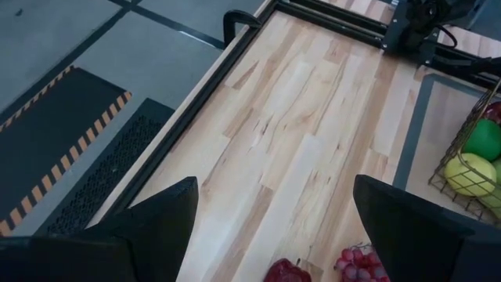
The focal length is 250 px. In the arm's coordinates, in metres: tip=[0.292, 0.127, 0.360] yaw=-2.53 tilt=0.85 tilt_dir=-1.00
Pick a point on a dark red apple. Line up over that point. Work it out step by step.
Dark red apple: pixel (280, 270)
Where the gripper would land: (250, 258)
Offset right in the image ≈ 0.044 m
Offset up in the image ≈ -0.020 m
Image right, in the arm's axes = (cos(yaw), sin(yaw)) = (cos(-2.53), sin(-2.53)) = (-0.819, -0.574)
Image up, in the arm's axes = (-sin(yaw), cos(yaw)) = (0.574, -0.819)
Move = offset right × image right + offset up × image up = 0.044 × (-0.819, -0.574) + (-0.020) × (0.574, -0.819) = (-0.048, -0.009) m
Goal = tip + move = (0.292, 0.127) + (-0.048, -0.009) = (0.244, 0.118) m
Length of the move = √((-0.048)² + (-0.009)²) = 0.049 m
Lined up before the move (within 0.02 m)? 0.049 ≥ 0.02, so no
